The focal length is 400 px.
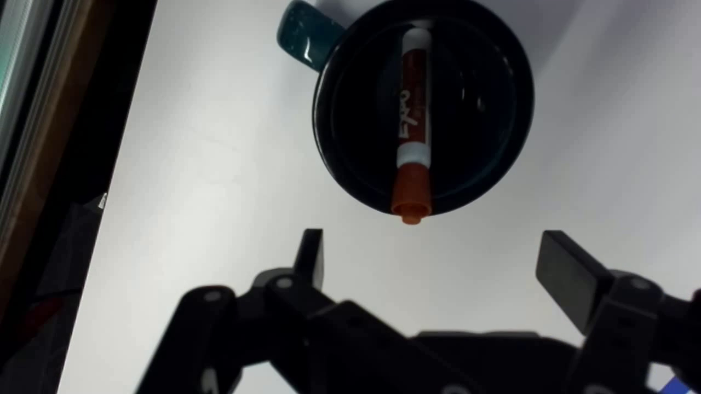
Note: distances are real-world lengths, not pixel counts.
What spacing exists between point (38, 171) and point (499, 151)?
0.316 metres

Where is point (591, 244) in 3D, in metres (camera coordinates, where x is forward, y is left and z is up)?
(0.315, -0.186, -0.036)

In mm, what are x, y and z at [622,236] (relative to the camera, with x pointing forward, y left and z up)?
(311, -208, -29)

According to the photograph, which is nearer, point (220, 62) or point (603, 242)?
point (220, 62)

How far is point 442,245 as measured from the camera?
0.316m

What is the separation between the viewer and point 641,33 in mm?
260

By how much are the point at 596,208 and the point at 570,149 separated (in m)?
0.053

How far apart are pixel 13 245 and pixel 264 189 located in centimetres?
20.6

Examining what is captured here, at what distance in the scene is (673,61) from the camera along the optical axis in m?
0.266

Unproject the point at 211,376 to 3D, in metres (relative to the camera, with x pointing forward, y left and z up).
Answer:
(0.083, 0.029, -0.037)

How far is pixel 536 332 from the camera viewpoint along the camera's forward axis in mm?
344

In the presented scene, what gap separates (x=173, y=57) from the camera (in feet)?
0.867

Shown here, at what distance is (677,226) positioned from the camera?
1.011 feet

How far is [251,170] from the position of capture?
0.963ft

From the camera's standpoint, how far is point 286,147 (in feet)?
0.942

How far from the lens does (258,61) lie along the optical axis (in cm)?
26.6

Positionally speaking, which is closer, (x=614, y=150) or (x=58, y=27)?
(x=58, y=27)

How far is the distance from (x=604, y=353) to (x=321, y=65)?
159 millimetres

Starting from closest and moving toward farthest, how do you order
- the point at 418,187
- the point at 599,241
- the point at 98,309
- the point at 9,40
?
the point at 418,187 → the point at 9,40 → the point at 599,241 → the point at 98,309

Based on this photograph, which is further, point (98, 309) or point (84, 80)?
point (98, 309)

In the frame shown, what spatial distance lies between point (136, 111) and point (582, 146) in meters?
0.314

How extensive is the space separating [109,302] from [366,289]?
0.214 metres

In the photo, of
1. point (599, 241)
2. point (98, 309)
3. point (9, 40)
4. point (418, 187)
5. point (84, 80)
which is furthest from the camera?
point (98, 309)
